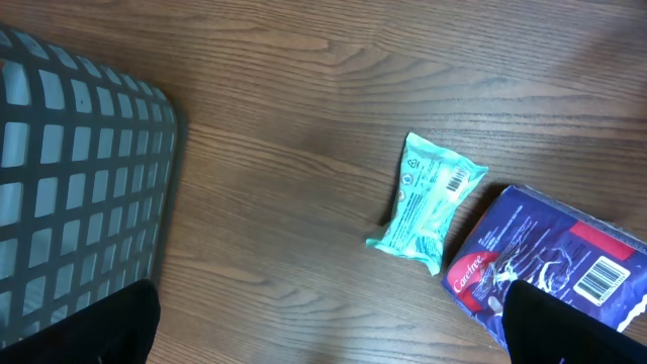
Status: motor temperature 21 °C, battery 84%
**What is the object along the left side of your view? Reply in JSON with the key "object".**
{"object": "grey plastic basket"}

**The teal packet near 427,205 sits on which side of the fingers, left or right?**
Right.

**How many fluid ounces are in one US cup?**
8 fluid ounces

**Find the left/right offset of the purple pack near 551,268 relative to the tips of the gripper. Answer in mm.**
174 mm to the right.

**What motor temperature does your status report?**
21 °C

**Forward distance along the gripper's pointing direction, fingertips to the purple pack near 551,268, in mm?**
125 mm.

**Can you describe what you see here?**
A wooden surface holds a grey plastic basket with a grid of holes, a small teal packet and a purple package with a barcode, with dark gripper fingers at the bottom edge.

